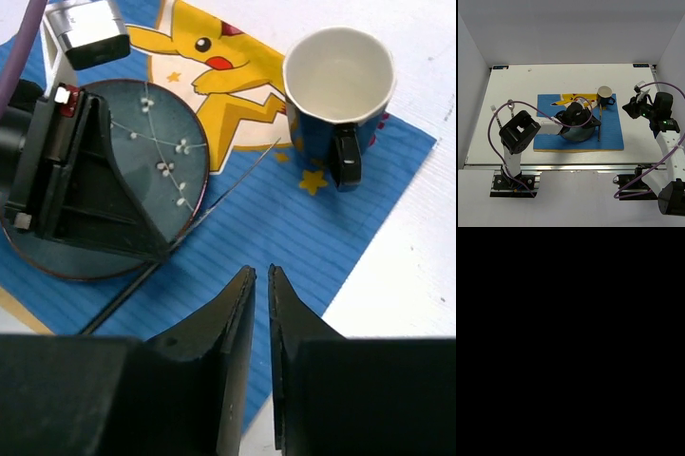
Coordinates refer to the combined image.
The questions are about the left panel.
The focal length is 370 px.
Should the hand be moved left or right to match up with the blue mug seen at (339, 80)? right
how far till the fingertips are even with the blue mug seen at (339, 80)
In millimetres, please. 187 mm
